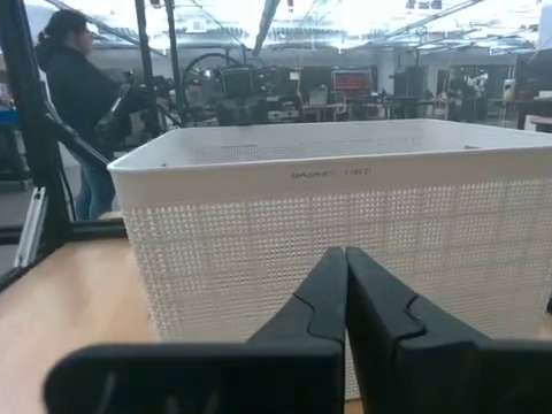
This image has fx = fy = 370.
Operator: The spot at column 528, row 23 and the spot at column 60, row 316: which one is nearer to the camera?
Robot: the spot at column 60, row 316
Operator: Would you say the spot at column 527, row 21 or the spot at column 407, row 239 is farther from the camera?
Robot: the spot at column 527, row 21
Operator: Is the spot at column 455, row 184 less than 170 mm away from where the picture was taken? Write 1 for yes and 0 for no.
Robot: 0
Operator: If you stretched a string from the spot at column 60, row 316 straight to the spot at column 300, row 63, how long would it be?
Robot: 4129 mm
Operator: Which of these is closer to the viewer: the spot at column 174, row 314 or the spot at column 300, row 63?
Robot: the spot at column 174, row 314
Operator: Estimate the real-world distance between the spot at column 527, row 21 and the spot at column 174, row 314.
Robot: 4666 mm
